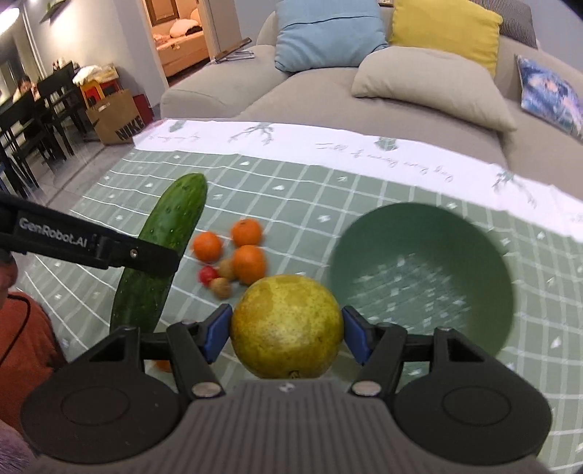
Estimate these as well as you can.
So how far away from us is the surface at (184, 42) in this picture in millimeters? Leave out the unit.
2627

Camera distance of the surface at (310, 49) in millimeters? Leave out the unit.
823

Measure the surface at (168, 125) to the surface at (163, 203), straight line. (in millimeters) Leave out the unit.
683

